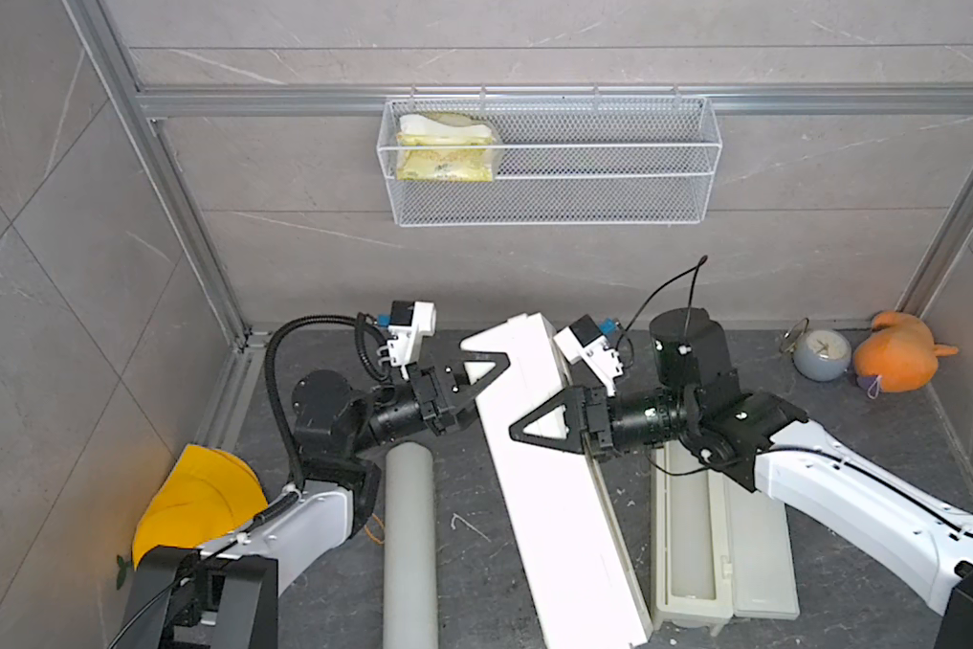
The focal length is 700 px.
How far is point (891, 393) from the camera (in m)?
1.122
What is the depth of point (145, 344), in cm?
100.0
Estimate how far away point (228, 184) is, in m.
1.049
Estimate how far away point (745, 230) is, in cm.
110.7
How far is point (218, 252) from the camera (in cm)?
114.6
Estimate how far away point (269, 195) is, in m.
1.066
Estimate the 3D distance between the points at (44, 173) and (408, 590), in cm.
64.4
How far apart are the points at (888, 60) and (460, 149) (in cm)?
56.9
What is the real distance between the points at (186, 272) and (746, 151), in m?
0.881
